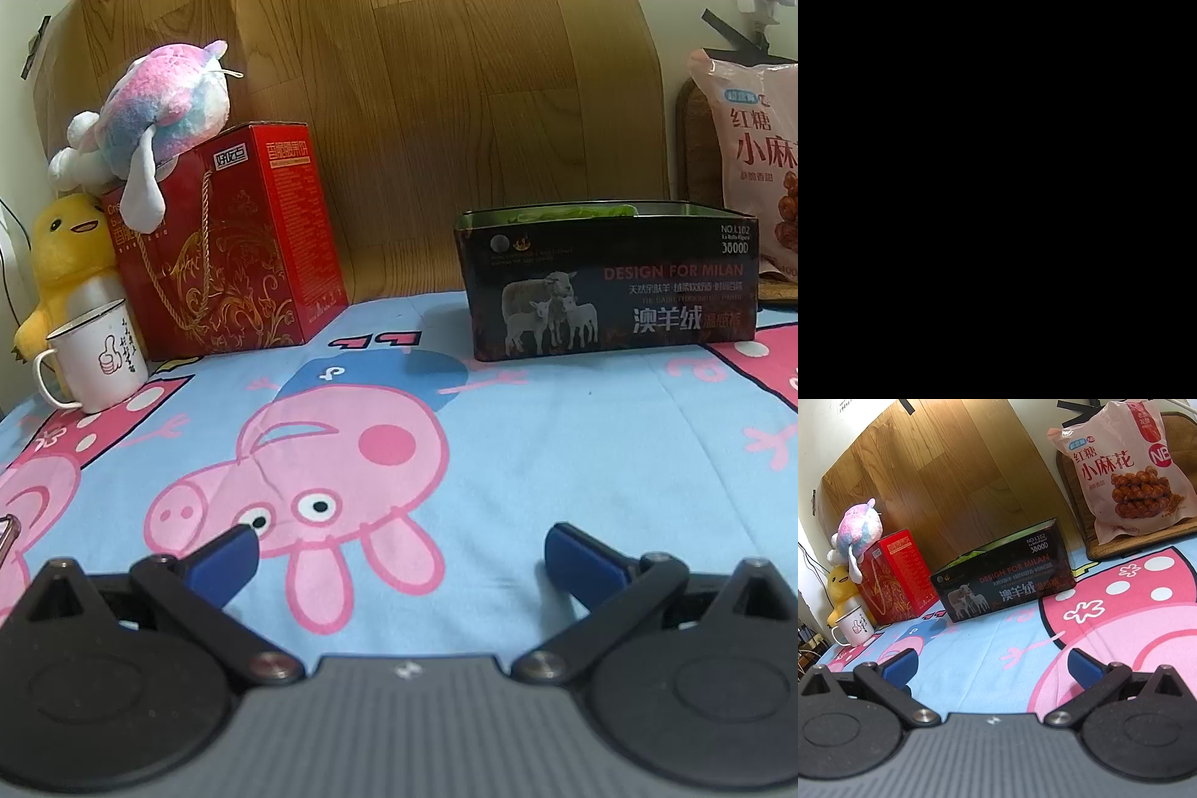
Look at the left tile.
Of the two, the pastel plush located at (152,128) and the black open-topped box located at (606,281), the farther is the pastel plush.
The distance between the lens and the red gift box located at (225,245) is 35.6 centimetres.
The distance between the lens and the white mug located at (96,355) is 33.9 centimetres.
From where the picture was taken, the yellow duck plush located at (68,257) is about 35.5 centimetres away.
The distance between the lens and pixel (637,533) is 14.2 centimetres.
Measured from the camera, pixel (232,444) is 25.2 centimetres away.
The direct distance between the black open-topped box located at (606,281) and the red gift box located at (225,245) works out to 29.8 centimetres.
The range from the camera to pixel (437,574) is 14.9 centimetres.
